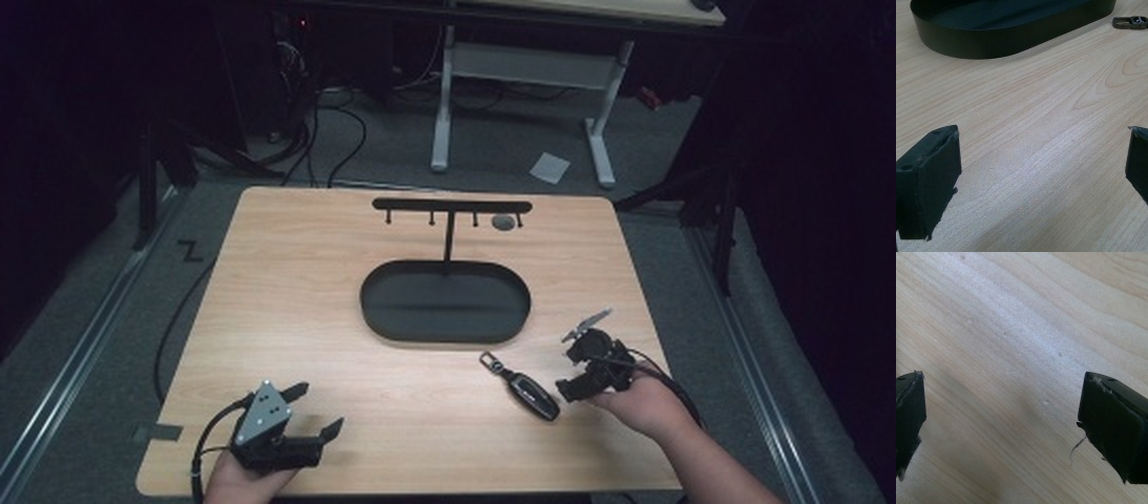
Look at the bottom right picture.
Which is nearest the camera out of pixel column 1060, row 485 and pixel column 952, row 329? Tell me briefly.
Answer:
Pixel column 952, row 329, it seems.
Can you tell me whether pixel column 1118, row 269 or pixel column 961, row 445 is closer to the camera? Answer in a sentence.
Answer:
Pixel column 961, row 445 is in front.
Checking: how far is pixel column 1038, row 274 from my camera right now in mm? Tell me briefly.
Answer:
Somewhere near 132mm.
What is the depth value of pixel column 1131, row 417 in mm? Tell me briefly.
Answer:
Close to 75mm.
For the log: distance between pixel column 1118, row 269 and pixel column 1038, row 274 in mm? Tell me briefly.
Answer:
About 51mm apart.
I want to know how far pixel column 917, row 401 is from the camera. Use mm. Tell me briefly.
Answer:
82mm from the camera.
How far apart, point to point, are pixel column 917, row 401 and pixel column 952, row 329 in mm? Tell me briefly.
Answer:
Somewhere around 50mm.
